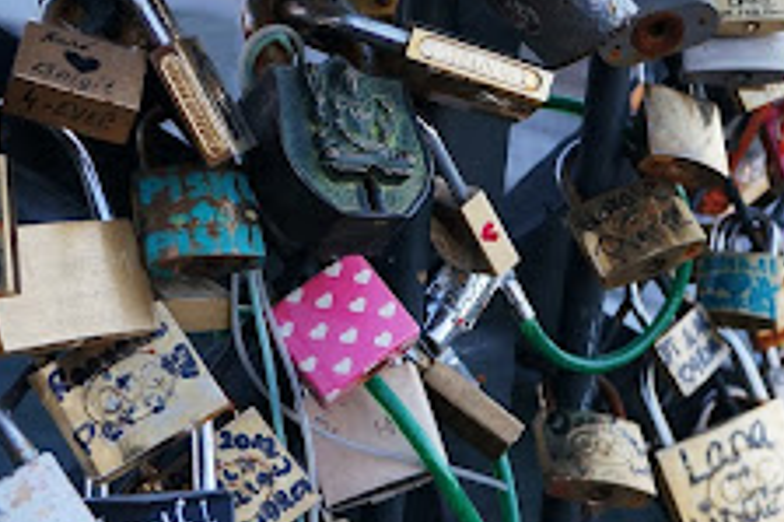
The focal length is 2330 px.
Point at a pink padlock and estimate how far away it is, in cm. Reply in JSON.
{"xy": [341, 327], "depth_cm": 63.1}
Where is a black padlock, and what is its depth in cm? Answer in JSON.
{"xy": [330, 152], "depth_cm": 60.0}
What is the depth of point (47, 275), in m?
0.565
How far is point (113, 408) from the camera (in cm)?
58.3
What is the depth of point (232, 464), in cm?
61.6
